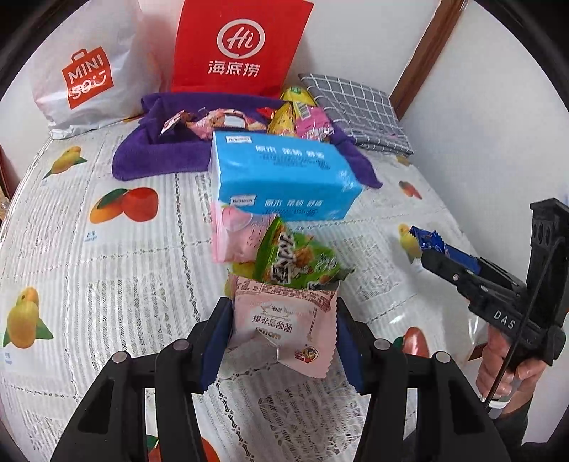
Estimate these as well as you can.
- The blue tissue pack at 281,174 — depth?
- Maybe 189 millimeters.
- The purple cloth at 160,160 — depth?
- Maybe 209 millimeters.
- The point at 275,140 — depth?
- Maybe 217 millimeters.
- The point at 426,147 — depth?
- Maybe 555 millimeters.
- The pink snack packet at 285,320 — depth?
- Maybe 105 millimeters.
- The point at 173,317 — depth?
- Maybe 147 millimeters.
